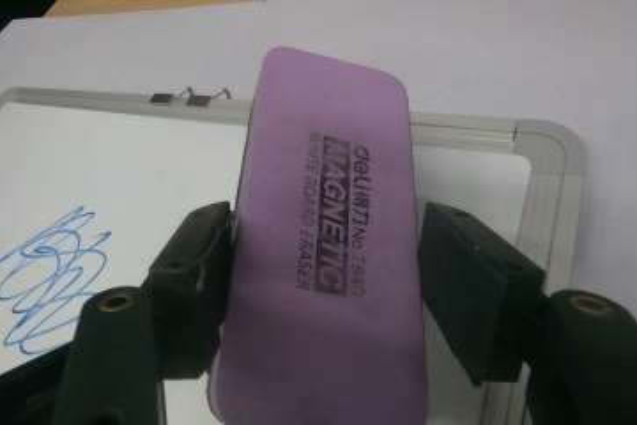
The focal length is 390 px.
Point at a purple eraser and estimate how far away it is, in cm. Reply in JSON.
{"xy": [321, 358], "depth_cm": 8.0}
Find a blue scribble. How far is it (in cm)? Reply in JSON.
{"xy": [57, 268], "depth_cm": 21.9}
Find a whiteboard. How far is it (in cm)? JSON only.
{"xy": [76, 181], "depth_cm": 25.2}
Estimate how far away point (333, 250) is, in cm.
9.0
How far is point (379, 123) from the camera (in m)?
0.11
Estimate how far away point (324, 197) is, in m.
0.10
